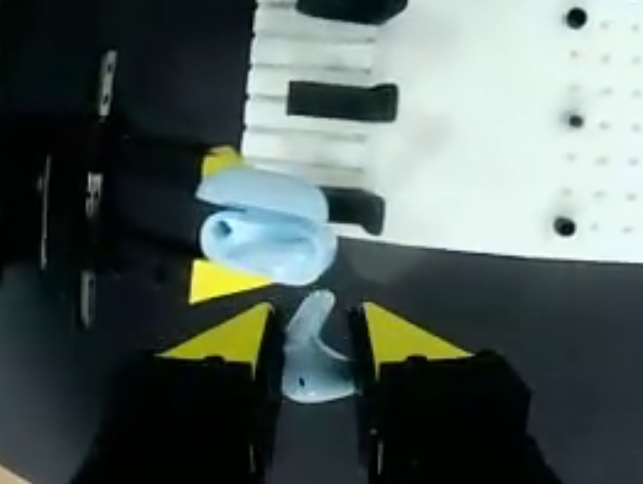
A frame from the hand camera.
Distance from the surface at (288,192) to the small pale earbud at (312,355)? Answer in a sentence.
The real-world distance between the small pale earbud at (312,355) and the surface at (288,192) is approximately 3.2 inches.
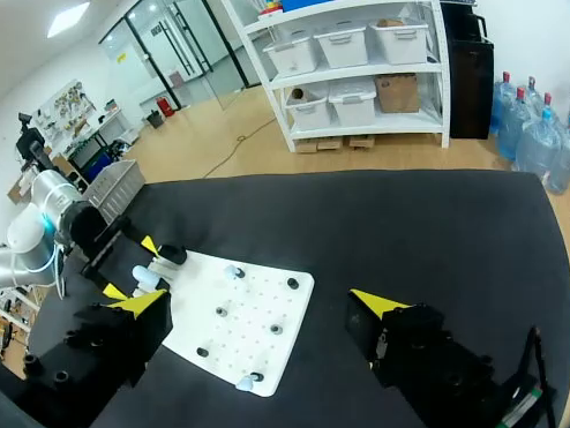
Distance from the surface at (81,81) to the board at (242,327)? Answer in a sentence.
The real-world distance between the board at (242,327) and the surface at (81,81) is approximately 187.7 inches.
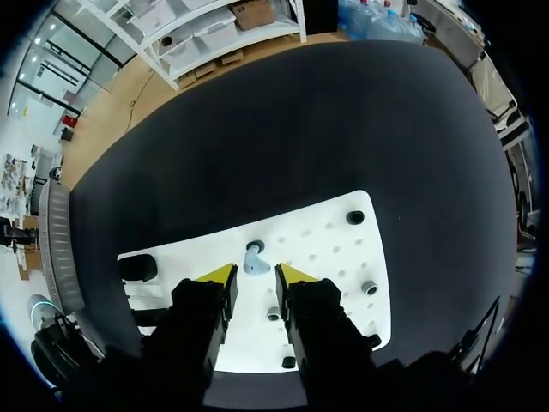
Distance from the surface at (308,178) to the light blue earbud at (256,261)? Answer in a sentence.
The real-world distance between the light blue earbud at (256,261) and the surface at (308,178) is approximately 3.1 inches.
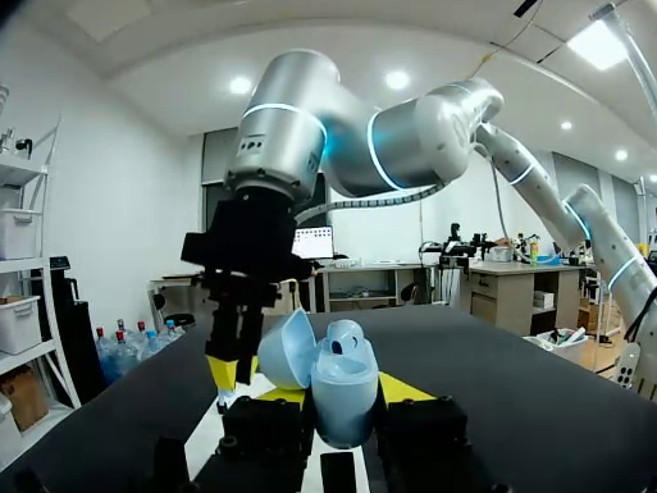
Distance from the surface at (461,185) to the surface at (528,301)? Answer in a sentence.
The real-world distance between the surface at (528,301) and the surface at (461,185) is approximately 63.2 inches.
